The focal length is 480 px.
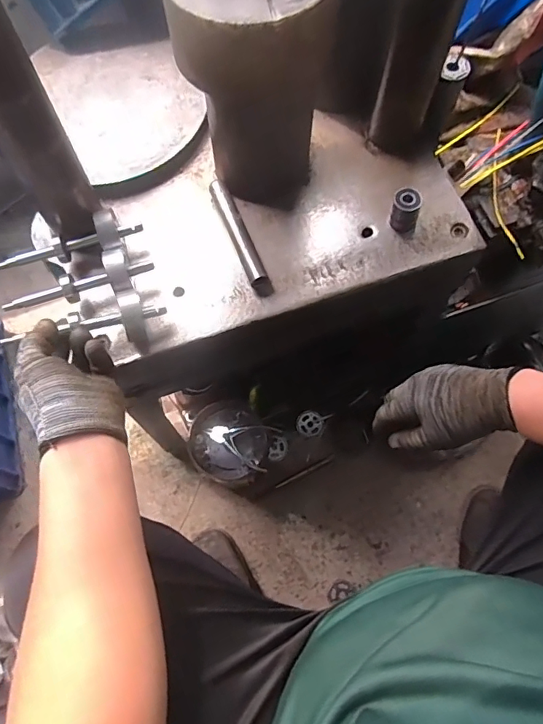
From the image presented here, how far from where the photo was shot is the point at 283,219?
0.578 meters

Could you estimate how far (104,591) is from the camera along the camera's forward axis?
335 millimetres

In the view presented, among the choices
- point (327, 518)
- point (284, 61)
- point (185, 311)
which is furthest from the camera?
point (327, 518)

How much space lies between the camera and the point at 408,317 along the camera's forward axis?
934 millimetres

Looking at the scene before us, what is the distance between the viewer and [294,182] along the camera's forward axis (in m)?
0.574

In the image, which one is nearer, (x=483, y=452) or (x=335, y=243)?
(x=335, y=243)

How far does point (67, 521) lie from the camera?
1.134ft

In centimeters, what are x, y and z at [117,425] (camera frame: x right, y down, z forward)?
(-12.7, 5.3, 39.1)

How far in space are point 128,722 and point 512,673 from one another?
10.15 inches

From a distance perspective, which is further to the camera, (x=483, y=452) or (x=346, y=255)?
(x=483, y=452)

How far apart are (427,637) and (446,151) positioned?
26.00 inches

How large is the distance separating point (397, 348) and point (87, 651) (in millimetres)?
759

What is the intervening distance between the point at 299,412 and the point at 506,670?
24.38 inches

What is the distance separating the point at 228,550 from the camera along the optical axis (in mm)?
804

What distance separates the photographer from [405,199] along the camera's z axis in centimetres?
54.7

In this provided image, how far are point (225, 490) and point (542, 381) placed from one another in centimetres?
57.6

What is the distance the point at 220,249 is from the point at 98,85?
0.939 feet

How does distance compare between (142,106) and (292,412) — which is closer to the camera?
(142,106)

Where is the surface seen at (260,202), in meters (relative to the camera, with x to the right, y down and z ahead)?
(-0.014, -0.188, 0.582)

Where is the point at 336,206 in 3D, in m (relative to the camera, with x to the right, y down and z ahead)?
(0.075, -0.181, 0.580)

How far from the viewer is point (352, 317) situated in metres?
0.928

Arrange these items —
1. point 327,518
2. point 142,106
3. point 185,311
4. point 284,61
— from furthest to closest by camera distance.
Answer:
point 327,518
point 142,106
point 185,311
point 284,61

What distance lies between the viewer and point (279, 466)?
2.904 ft
